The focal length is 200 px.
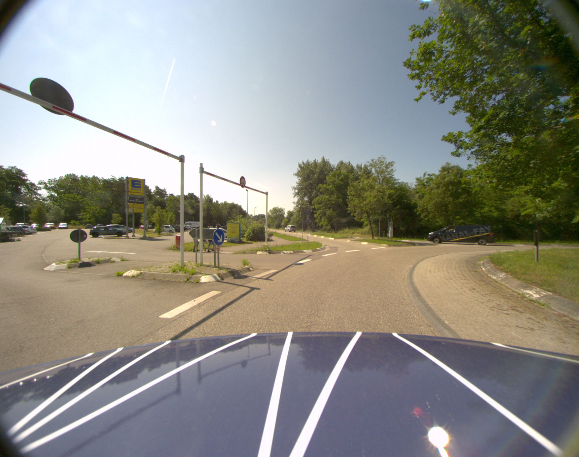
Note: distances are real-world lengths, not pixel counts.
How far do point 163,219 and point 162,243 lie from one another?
53.4ft

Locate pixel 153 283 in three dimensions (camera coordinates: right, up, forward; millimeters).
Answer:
(-4185, -1609, 6185)

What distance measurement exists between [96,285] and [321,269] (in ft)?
24.0

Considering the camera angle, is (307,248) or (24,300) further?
(307,248)

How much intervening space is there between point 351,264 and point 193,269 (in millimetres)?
6613

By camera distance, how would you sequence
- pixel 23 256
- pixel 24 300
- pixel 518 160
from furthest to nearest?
pixel 23 256
pixel 24 300
pixel 518 160

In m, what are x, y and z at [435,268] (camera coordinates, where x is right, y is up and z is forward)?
(5.49, -1.44, 7.71)

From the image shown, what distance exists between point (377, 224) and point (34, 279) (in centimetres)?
3733

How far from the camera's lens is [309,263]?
9.52 m

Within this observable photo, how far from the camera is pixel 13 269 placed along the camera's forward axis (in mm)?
8814

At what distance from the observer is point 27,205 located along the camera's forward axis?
66.1m

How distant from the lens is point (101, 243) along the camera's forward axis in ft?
68.3

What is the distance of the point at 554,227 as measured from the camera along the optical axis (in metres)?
23.0

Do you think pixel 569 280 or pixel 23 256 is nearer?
pixel 569 280

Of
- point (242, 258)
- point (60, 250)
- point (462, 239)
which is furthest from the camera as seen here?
point (462, 239)

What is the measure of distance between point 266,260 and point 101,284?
21.3ft

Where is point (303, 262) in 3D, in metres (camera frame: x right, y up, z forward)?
(0.61, -1.54, 9.88)

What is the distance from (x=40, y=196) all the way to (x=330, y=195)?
112878 millimetres

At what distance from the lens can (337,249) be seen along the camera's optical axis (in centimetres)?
1591

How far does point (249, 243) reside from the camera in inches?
881

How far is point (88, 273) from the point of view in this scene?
7970mm

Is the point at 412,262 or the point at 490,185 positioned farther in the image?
the point at 412,262

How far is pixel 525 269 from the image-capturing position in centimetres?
629
